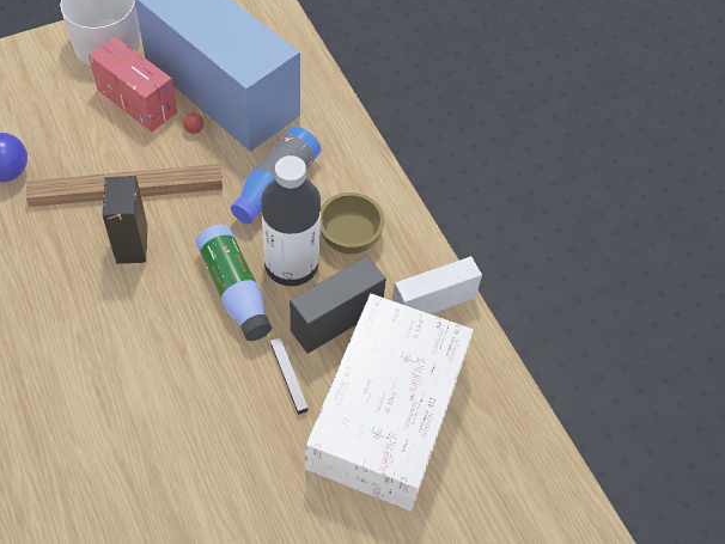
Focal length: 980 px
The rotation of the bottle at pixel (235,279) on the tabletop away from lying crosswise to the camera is 64°.
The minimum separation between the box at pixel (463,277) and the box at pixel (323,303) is 0.011 metres.
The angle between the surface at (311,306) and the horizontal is 0°.
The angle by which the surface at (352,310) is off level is 90°.
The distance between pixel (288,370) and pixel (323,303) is 0.082 metres.
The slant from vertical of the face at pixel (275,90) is 0°.
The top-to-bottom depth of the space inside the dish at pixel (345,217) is 0.024 metres.
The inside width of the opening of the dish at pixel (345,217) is 0.065 metres.
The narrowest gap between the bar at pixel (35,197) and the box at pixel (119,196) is 0.040 metres.
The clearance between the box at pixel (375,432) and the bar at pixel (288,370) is 0.021 metres.
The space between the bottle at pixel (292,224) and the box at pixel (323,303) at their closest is 0.041 metres.
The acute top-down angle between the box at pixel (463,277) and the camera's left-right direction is 23°.
